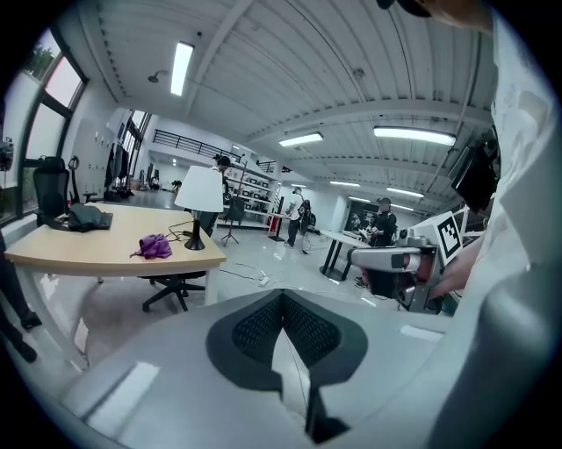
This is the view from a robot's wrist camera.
Operator: What's the distance from my viewpoint to the spot at pixel 248,261? Answer in centimetres.
Robot: The camera is 213cm from the spot at pixel 248,261.
Operator: What's the distance from my viewpoint to the spot at pixel 341,278? Answer in centimetres.
Robot: The camera is 227cm from the spot at pixel 341,278.
Operator: What's the distance from my viewpoint to the spot at pixel 260,260? Answer in centimetres.
Robot: The camera is 228cm from the spot at pixel 260,260.
Operator: What's the distance from my viewpoint to the spot at pixel 348,137? Answer in centimetres.
Robot: The camera is 248cm from the spot at pixel 348,137.
Operator: What's the distance from my viewpoint to the spot at pixel 314,157? Answer in centimetres.
Robot: The camera is 422cm from the spot at pixel 314,157.
Operator: What's the distance from my viewpoint to the spot at pixel 201,177? Answer in centimetres.
Robot: The camera is 45cm from the spot at pixel 201,177.
Operator: Let me know the depth of the spot at pixel 335,295. Answer in centimetres.
Robot: 172cm, roughly.
